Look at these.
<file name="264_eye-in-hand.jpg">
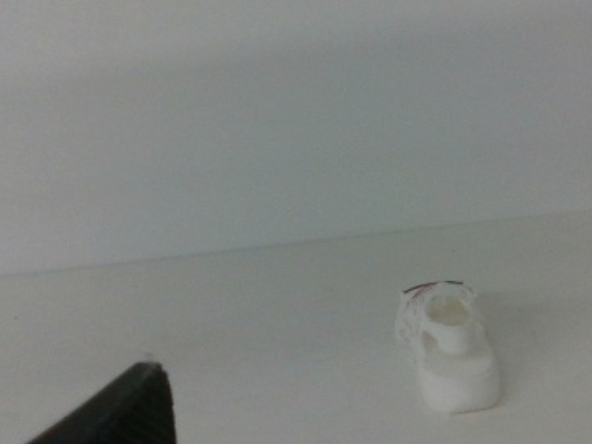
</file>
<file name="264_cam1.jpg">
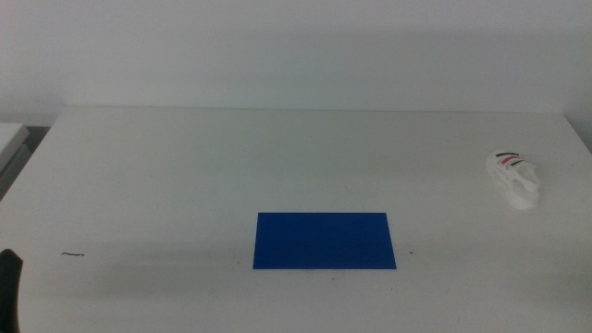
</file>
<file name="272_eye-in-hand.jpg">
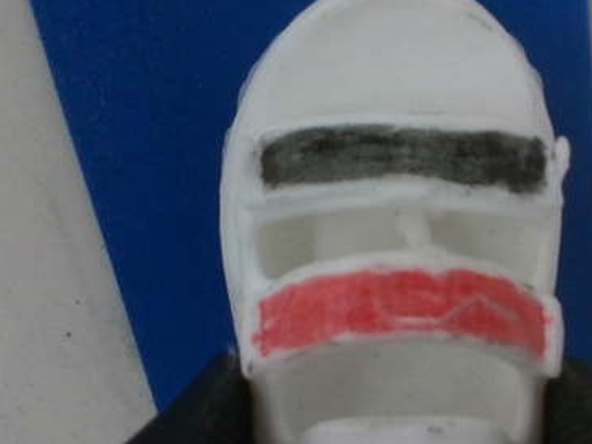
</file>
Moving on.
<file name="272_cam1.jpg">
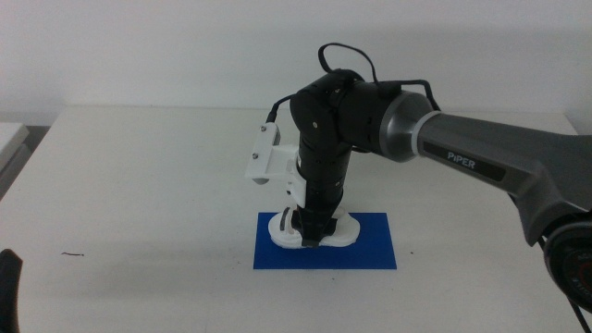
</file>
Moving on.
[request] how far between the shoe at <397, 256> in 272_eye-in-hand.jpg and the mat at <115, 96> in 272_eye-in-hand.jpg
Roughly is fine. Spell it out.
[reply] seven centimetres
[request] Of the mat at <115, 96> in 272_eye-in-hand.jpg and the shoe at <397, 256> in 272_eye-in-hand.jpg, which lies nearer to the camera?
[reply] the shoe
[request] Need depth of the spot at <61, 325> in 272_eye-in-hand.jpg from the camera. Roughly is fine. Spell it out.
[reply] fifteen centimetres
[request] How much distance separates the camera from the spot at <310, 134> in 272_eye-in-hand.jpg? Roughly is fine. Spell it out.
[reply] ten centimetres
